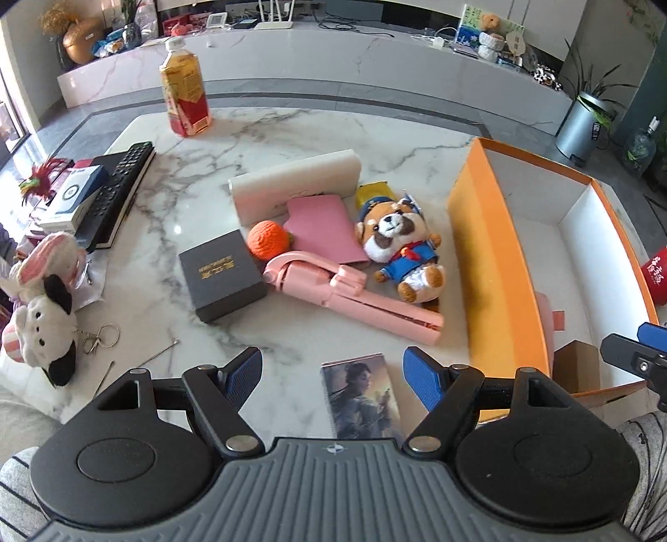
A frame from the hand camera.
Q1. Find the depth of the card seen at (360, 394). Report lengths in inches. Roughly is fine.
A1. 8 inches.

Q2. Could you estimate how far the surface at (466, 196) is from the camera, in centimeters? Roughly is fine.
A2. 32 centimeters.

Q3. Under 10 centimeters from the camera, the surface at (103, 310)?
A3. No.

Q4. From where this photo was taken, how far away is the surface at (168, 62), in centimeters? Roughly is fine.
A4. 33 centimeters.

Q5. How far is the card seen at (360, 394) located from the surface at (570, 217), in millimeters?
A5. 400 millimeters.

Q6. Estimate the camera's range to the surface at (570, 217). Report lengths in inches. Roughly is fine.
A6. 14 inches.

